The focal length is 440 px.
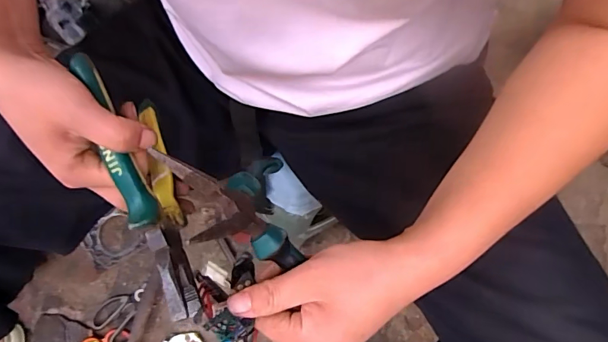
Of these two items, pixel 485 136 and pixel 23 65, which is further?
pixel 485 136

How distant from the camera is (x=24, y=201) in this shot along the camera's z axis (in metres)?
0.437

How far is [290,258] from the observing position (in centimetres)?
28.2

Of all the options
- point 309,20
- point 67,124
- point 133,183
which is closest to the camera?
point 67,124

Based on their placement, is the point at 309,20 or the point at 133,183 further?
the point at 309,20

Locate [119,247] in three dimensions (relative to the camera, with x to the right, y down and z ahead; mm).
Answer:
(-372, 153, 833)

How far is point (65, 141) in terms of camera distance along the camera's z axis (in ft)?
0.877

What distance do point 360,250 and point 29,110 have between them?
0.726 ft

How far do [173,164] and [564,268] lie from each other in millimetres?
332

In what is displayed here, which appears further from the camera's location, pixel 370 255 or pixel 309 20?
pixel 309 20

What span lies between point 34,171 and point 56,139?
21.6cm

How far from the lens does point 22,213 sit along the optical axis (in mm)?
439

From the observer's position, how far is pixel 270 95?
41.0 centimetres

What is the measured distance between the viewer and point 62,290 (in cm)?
78.4

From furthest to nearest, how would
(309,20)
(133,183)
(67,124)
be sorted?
(309,20) → (133,183) → (67,124)

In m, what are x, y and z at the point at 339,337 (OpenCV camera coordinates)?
(0.020, 0.100, 0.258)

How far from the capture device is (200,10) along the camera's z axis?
11.93 inches

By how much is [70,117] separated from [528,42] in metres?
0.916

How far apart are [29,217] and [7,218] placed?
23 millimetres

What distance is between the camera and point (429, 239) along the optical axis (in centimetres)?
27.2

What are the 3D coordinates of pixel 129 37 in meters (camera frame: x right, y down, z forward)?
(-0.189, -0.142, 0.461)

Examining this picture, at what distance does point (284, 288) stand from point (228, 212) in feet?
0.194

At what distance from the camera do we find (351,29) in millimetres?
330
